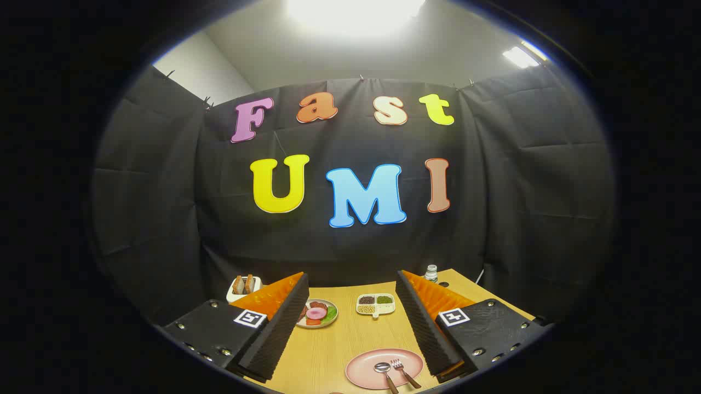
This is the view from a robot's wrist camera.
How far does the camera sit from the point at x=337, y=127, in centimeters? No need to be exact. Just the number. 82
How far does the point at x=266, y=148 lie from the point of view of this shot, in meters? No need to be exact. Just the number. 0.78
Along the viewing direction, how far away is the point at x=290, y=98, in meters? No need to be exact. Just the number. 0.80
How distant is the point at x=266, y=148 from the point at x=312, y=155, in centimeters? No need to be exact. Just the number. 25
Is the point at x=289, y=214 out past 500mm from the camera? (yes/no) Yes.
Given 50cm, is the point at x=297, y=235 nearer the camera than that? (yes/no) No.
